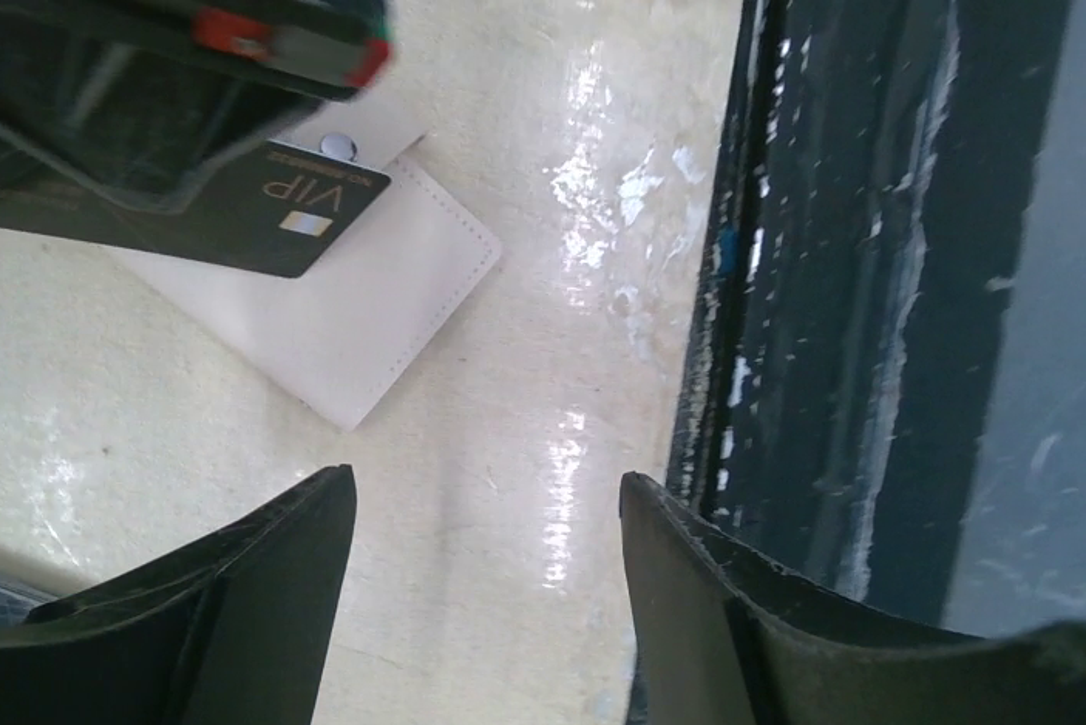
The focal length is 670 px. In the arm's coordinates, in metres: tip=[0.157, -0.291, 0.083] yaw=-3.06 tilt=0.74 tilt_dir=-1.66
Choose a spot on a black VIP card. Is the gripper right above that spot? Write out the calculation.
Black VIP card: at (286, 197)
Spot straight below the gripper: (459, 421)
Error right in the picture ≈ -0.045 m
Error up in the picture ≈ 0.065 m
Picture right, in the arm's axes = (cos(yaw), sin(yaw)) = (cos(-3.06), sin(-3.06)) = (-0.997, -0.082)
Picture up, in the arm's axes = (-sin(yaw), cos(yaw)) = (0.082, -0.997)
Move = error right × picture right + error up × picture up = -0.045 × (-0.997, -0.082) + 0.065 × (0.082, -0.997) = (0.050, -0.061) m
Target = tip + move = (0.157, -0.291) + (0.050, -0.061) = (0.207, -0.352) m
Distance to move = √(0.050² + (-0.061)²) = 0.079 m
Lined up (within 0.02 m)? 0.079 ≥ 0.02, so no
